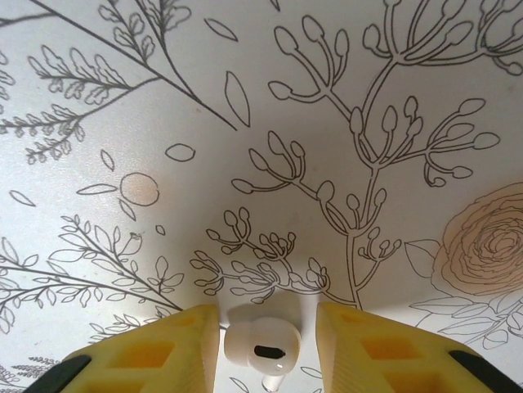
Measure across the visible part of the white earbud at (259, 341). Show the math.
Real size: about 2.0 cm
Endpoints: (237, 323), (292, 368)
Apparent size = sqrt((292 - 237)^2 + (368 - 323)^2) = 71 px
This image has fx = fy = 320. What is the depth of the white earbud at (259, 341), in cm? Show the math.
Distance = focal length * real size / apparent size = 320 * 2.0 / 71 = 9.0 cm
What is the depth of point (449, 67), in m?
0.064
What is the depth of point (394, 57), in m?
0.062
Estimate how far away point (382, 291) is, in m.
0.093
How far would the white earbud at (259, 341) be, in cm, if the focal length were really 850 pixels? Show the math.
Distance = focal length * real size / apparent size = 850 * 2.0 / 71 = 23.9 cm
